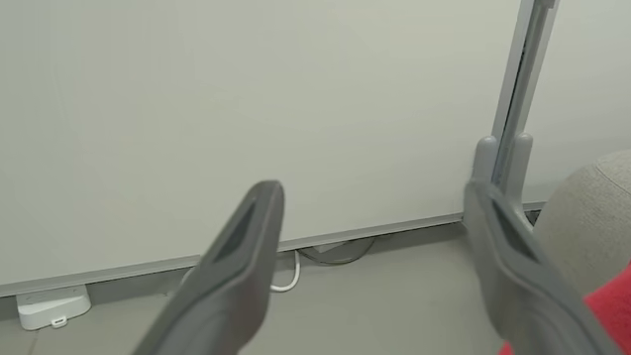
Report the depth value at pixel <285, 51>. 25.9 inches
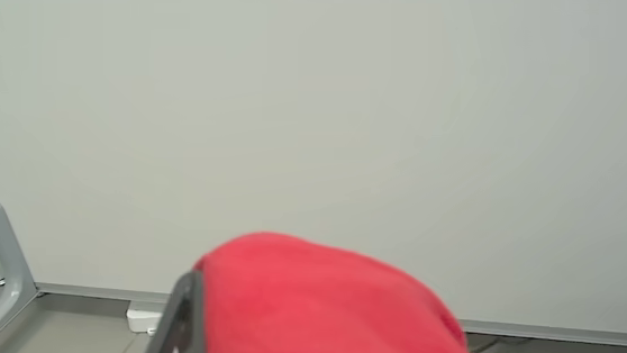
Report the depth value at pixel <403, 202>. 27.0 inches
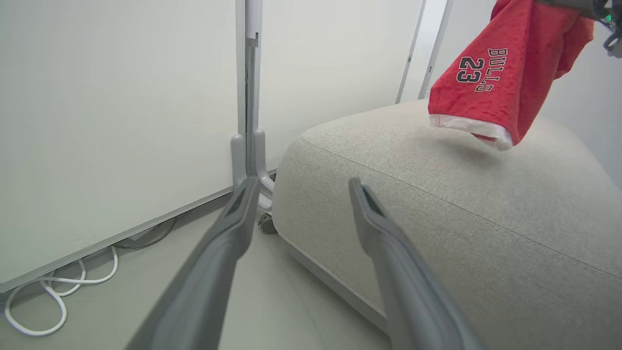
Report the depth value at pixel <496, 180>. 12.1 inches
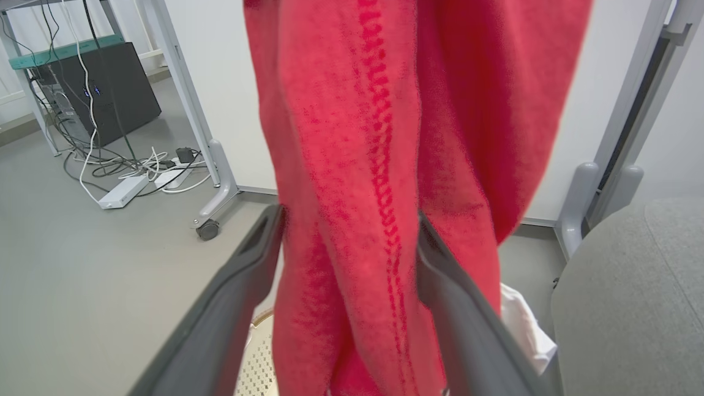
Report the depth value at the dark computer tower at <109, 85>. 61.9 inches
